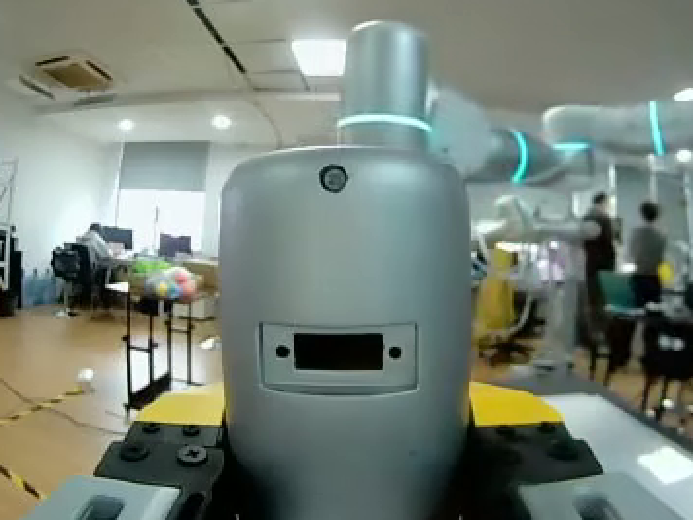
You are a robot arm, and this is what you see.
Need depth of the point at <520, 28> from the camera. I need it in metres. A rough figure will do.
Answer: About 2.4 metres from the camera.
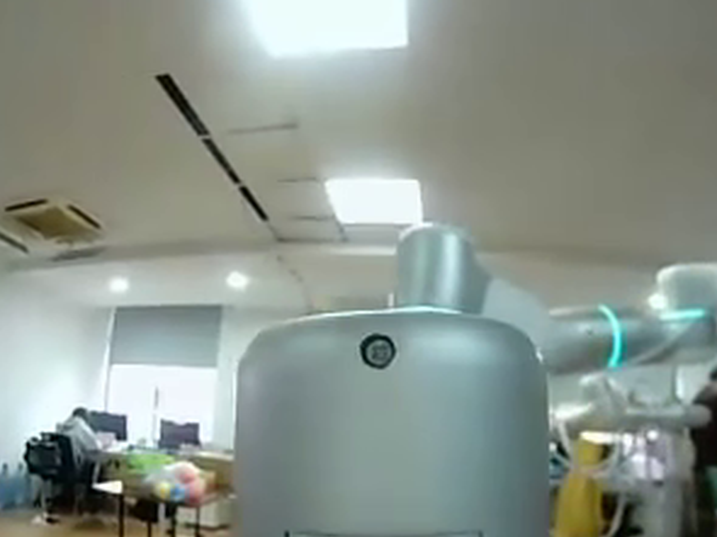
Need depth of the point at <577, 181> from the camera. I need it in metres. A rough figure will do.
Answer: About 3.0 metres from the camera.
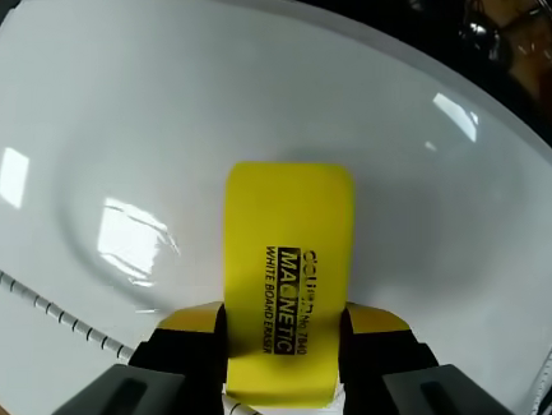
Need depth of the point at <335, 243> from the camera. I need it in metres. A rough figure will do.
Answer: About 0.1 metres from the camera.
